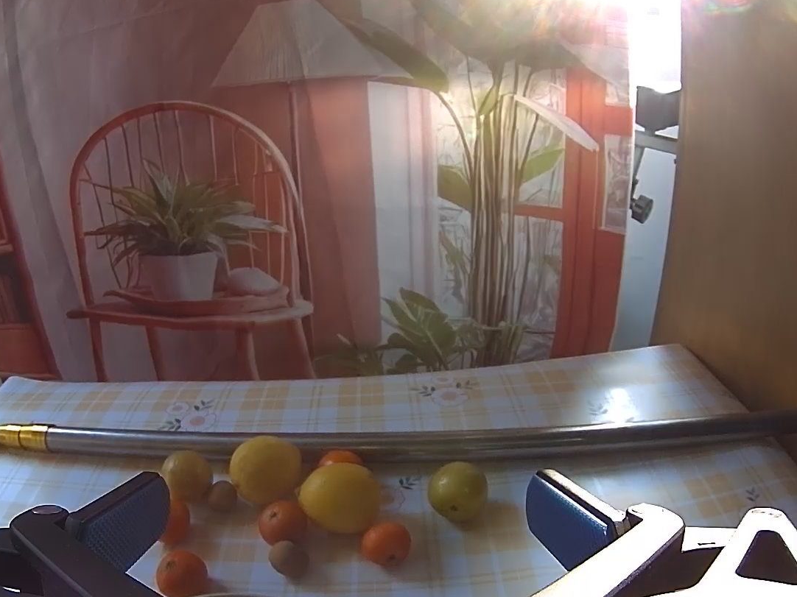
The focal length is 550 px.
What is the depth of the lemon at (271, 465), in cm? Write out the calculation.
Physical size: about 6.0 cm
Opposite edges: (232, 482), (299, 454)
Size in pixels = sqrt((299 - 232)^2 + (482 - 454)^2) = 73 px
Depth = focal length * physical size / size in pixels = 550 * 6.0 / 73 = 45.2 cm
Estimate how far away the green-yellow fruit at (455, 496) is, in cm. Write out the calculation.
Physical size: about 4.6 cm
Opposite edges: (445, 517), (471, 464)
Size in pixels = sqrt((471 - 445)^2 + (517 - 464)^2) = 59 px
Depth = focal length * physical size / size in pixels = 550 * 4.6 / 59 = 42.9 cm
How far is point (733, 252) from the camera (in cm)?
53.1
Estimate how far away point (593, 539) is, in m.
0.095
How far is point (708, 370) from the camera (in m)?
0.603
